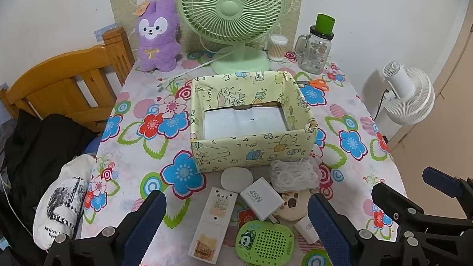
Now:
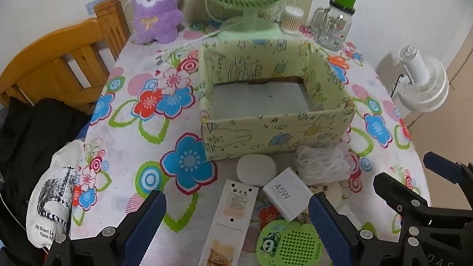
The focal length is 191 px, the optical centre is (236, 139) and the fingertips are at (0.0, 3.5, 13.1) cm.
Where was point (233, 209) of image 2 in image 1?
[216, 209]
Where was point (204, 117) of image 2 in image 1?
[193, 138]
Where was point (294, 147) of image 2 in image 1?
[268, 161]
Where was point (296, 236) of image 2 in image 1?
[270, 234]
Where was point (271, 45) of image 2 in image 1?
[250, 77]
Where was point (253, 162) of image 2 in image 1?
[234, 174]
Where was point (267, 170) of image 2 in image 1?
[245, 180]
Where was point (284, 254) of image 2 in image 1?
[259, 248]
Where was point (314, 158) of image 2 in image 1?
[285, 170]
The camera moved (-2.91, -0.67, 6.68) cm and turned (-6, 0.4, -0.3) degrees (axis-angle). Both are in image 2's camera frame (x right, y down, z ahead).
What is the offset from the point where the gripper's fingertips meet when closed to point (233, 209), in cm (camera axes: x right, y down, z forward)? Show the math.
Same point in image 1: (216, 209)
Lens distortion: too large to triangulate
Depth by eye: about 22.4 cm
Right of the camera: about -0.3 cm
Down from the camera: about 8.5 cm
From the fingertips = (right, down, depth) - fingertips = (-0.3, 8.5, 22.4) - (0.0, 3.5, 13.1) = (-0.3, 5.0, 9.3) cm
If I closed now, would that point be between the fingertips? no
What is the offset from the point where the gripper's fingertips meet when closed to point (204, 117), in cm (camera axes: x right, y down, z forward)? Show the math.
Same point in image 1: (193, 138)
Lens distortion: small
With the camera's turn undone = (193, 138) rotated by (6, -0.4, 0.3) degrees = (191, 118)
Parallax in x = 191 - 204 = -13 px
Pixels from centre = 191 - 236 = -45 px
Depth = (focal length * move right - pixels from centre * move ahead) / parallax = (191 * (-2.91) - (-45) * 6.68) / (-13) = (-555.81 - (-300.6)) / (-13) = -255.21 / (-13) = 19.6 cm
Right of the camera = (x - centre x) * depth / focal length = (204 - 236) * 19.6 / 191 = -3.3 cm
Down from the camera = (y - centre y) * depth / focal length = (117 - 139) * 19.6 / 191 = -2.3 cm
From the fingertips = (right, down, depth) - fingertips = (-3.3, -2.3, 19.6) - (0.0, 3.5, 13.1) = (-3.3, -5.8, 6.5) cm
If I closed now, would that point be between the fingertips? no
